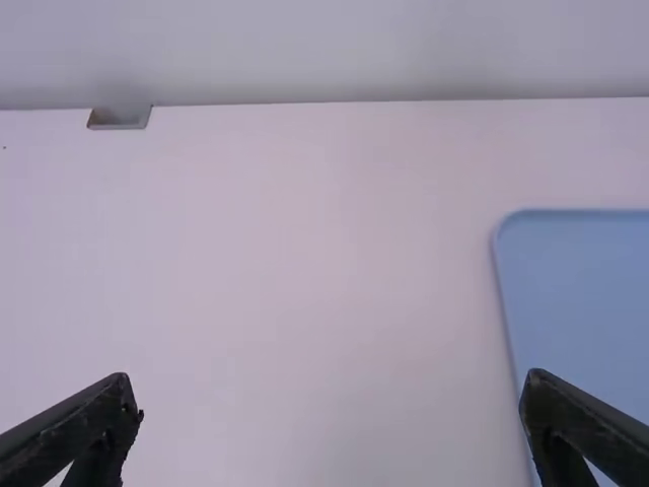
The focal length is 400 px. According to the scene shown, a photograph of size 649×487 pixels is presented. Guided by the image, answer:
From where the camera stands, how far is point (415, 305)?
0.309 meters

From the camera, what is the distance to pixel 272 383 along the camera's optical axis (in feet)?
0.941

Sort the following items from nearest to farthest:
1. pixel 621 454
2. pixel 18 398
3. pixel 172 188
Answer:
pixel 621 454 < pixel 18 398 < pixel 172 188

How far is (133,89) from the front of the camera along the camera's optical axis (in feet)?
1.400

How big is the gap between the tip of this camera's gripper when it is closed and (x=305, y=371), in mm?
203

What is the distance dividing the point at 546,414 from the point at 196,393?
0.255 metres

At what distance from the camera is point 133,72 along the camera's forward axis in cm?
40.8

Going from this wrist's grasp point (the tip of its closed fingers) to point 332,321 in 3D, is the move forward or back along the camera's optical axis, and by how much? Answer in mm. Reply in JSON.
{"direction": "forward", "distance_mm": 211}

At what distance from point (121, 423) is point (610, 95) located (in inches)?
20.65

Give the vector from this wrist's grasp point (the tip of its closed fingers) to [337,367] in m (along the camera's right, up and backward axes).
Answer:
(0.008, -0.052, -0.195)

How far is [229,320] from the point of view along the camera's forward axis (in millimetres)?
309

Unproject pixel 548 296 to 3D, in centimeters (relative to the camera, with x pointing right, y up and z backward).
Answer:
(17.2, -3.8, -30.7)

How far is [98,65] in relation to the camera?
1.318 ft

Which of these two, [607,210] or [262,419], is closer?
[262,419]

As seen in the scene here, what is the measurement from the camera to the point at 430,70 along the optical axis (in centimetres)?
40.1

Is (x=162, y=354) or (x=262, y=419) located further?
(x=162, y=354)

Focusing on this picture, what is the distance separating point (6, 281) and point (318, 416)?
0.284 meters

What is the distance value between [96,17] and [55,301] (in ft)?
0.843

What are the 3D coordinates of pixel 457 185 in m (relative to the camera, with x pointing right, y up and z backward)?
(0.119, 0.057, -0.358)

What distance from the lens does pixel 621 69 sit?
395mm

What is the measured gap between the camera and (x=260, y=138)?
393mm

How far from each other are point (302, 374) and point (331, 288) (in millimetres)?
70

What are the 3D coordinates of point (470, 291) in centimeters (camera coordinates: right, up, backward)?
(11.3, -3.4, -31.2)

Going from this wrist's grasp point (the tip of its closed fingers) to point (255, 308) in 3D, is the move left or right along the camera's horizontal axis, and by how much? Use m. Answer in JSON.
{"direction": "left", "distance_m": 0.056}

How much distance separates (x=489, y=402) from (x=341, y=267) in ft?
0.478

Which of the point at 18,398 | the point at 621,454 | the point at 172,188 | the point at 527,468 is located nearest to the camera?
the point at 621,454

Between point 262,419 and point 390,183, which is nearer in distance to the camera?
point 262,419
